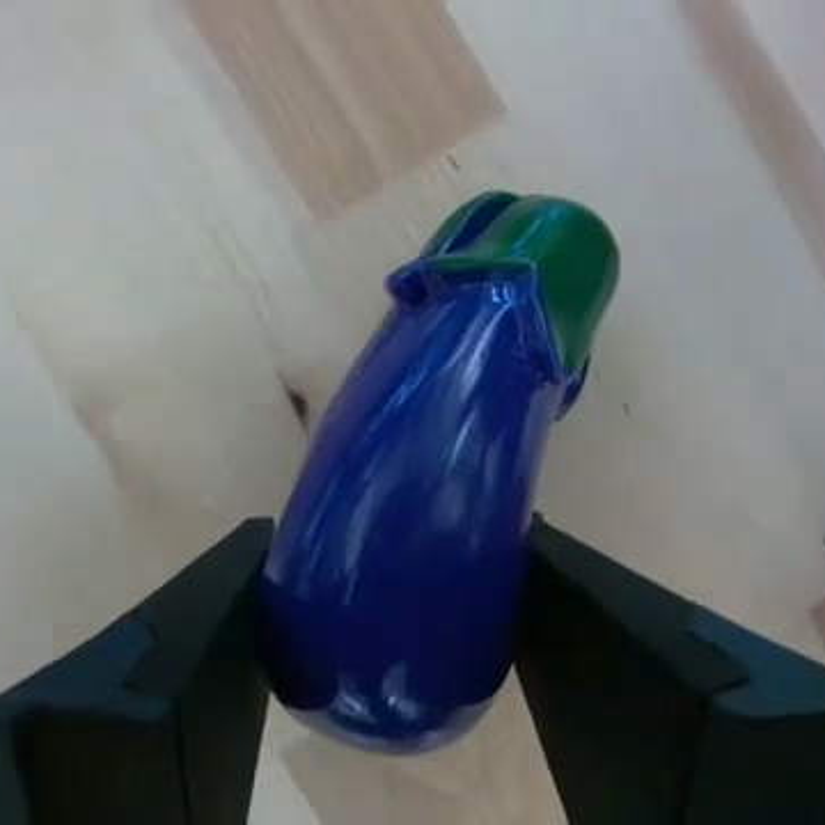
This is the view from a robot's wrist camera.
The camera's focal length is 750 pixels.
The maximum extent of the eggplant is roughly 0.073 m.
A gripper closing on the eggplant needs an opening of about 0.025 m.
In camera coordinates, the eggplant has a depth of 0.080 m.
